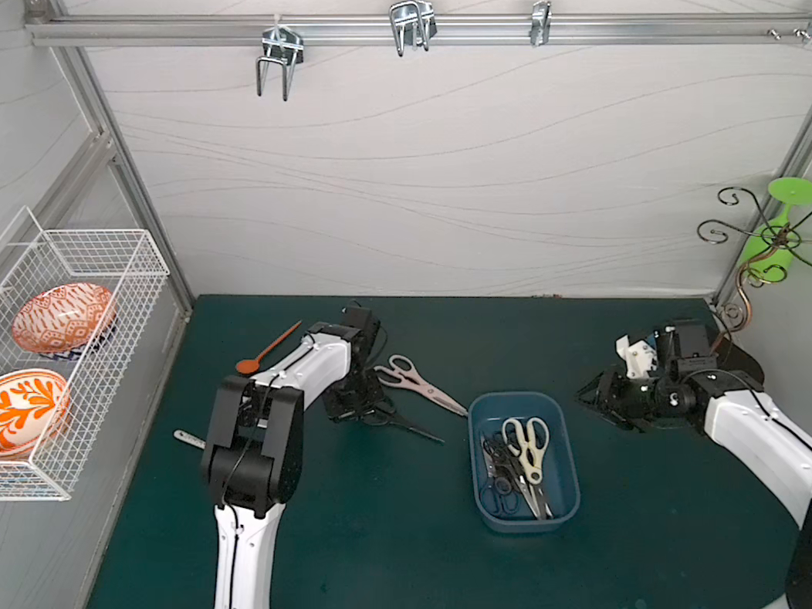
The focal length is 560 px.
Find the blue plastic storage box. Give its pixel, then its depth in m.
(524, 463), 0.962 m
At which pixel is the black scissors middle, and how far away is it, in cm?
(382, 411), 105.2 cm
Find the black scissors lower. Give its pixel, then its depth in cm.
(516, 477), 94.3 cm
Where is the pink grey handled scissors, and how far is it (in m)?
(400, 370), 1.112 m
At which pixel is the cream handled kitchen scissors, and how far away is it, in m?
(528, 441), 0.982 m
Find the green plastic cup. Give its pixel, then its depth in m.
(768, 248), 0.875 m
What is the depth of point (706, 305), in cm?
123.8
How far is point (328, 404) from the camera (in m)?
0.95
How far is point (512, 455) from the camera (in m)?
0.97
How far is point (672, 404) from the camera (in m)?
0.67
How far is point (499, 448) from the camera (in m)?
1.00
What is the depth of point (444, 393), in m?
1.07
